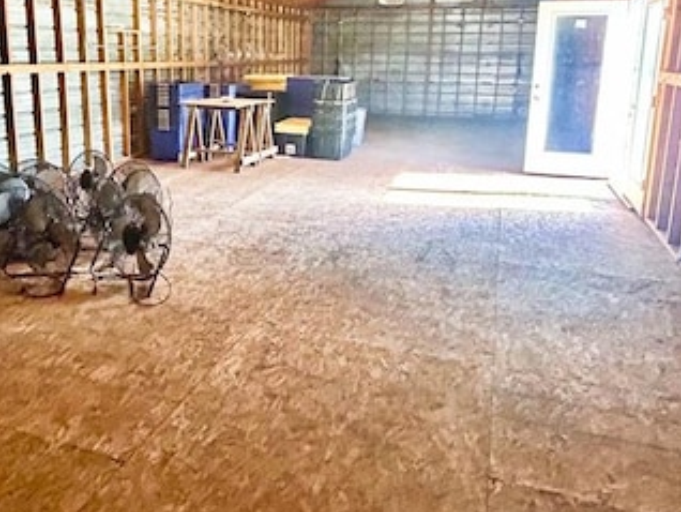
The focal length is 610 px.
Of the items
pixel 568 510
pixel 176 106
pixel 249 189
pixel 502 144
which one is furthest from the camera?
pixel 502 144

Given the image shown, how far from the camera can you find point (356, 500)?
2285 mm

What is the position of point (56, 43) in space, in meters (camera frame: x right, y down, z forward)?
(-3.38, -2.52, 6.60)

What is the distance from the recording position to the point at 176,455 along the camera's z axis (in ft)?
7.98

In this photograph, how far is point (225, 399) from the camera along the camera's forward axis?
2.82m

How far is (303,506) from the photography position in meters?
2.23

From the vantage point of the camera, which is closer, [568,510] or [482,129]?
[568,510]

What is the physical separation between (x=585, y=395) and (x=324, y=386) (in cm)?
120

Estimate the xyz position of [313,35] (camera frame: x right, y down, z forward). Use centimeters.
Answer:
(-77, -601, 1588)

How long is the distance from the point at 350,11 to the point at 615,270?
41.4 ft

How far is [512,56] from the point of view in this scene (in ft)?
48.3

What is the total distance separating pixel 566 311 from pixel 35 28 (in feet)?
19.6

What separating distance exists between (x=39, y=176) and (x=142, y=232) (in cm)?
135

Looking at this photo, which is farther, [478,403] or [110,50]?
[110,50]

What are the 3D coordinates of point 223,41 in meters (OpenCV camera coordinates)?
(-2.26, -4.12, 11.03)

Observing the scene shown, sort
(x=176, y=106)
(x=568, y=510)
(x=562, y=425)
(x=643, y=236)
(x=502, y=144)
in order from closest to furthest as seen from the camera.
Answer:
(x=568, y=510) < (x=562, y=425) < (x=643, y=236) < (x=176, y=106) < (x=502, y=144)

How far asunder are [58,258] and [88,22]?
4.21m

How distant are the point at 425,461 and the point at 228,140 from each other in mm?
7227

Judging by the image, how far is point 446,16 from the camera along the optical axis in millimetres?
14773

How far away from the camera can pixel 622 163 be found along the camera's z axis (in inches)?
292

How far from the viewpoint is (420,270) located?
4558 mm

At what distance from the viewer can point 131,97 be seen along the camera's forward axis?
27.2 feet
